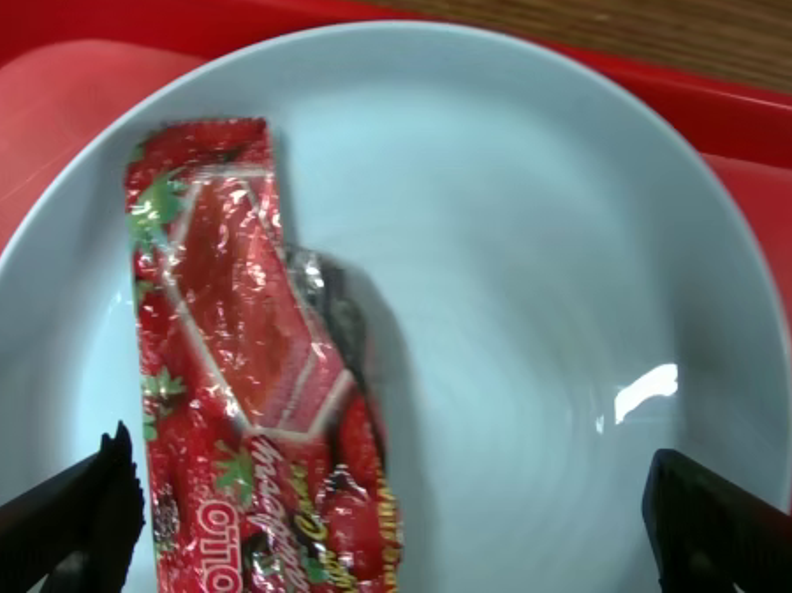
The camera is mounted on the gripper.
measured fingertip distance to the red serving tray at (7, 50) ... 12.2 cm.
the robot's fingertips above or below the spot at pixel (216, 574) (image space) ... Above.
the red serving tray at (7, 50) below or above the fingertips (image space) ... Above.
